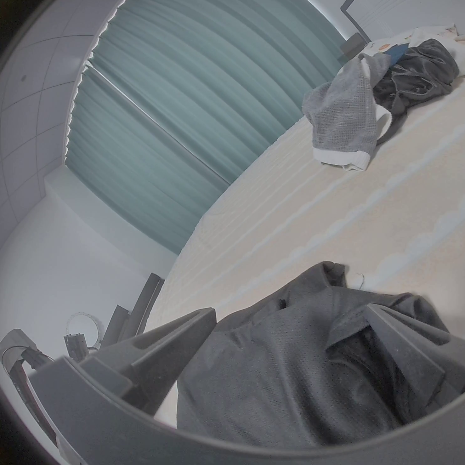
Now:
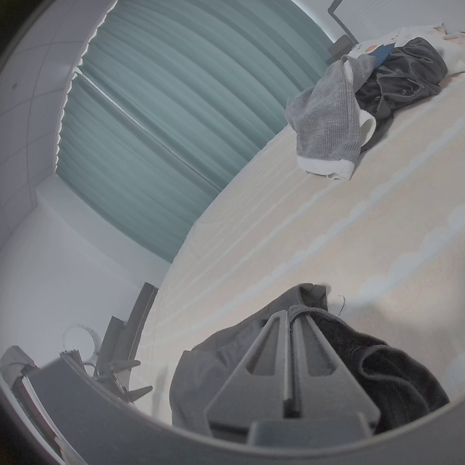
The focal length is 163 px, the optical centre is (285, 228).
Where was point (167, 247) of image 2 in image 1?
[174, 239]
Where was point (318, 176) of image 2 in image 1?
[334, 167]
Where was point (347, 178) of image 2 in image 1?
[363, 169]
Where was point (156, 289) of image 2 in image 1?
[162, 279]
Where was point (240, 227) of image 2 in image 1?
[253, 216]
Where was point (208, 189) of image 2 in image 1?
[218, 183]
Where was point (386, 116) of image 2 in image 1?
[400, 112]
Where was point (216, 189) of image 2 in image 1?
[226, 182]
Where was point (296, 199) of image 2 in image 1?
[312, 189]
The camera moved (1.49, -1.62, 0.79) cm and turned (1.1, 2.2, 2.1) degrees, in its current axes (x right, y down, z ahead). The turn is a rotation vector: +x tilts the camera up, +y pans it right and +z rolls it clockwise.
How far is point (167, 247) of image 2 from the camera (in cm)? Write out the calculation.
Same point in image 1: (174, 239)
Lens distortion: too large to triangulate
Estimated depth ≈ 205.4 cm
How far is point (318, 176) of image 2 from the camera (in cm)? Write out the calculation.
Same point in image 1: (334, 167)
Lens distortion: small
Corrected for the turn = (334, 167) rotated by (-1.1, -2.2, -2.1) degrees = (325, 170)
Parallax in x = 325 - 318 = 7 px, too small to triangulate
Estimated depth ≈ 26.4 cm
